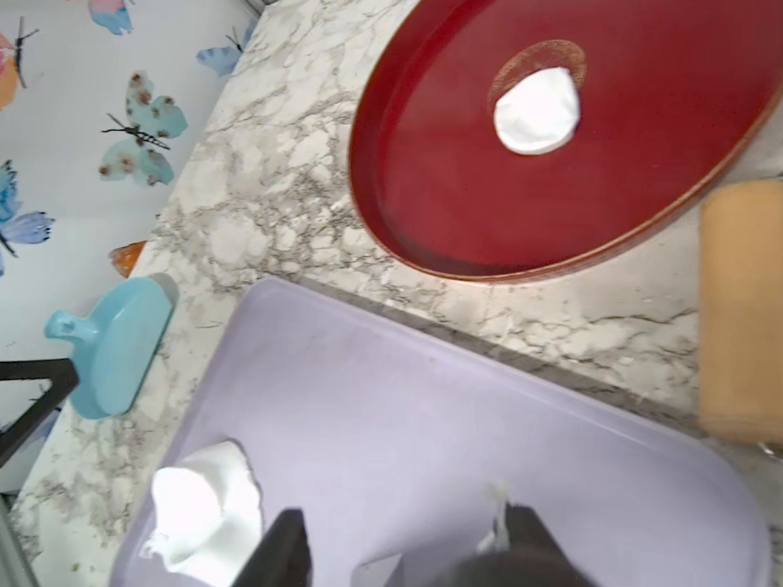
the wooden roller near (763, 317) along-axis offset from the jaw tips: 3.6 inches.
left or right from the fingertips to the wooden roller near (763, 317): Right.
